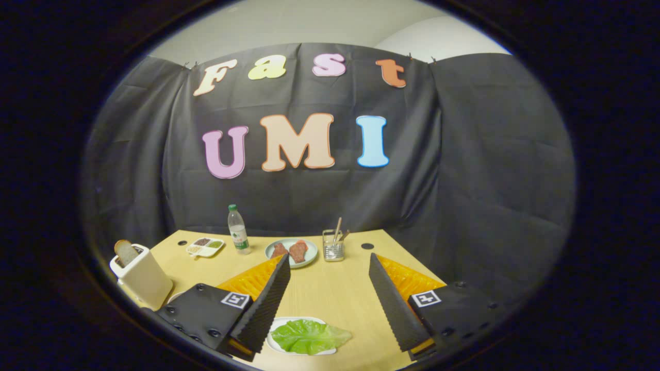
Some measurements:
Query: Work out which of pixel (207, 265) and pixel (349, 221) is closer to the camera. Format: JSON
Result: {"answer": "pixel (207, 265)"}
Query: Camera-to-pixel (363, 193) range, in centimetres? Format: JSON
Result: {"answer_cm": 89.4}
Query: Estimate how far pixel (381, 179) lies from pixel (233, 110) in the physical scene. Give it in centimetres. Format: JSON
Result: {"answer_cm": 93.7}
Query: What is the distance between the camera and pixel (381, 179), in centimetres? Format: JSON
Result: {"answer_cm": 87.1}
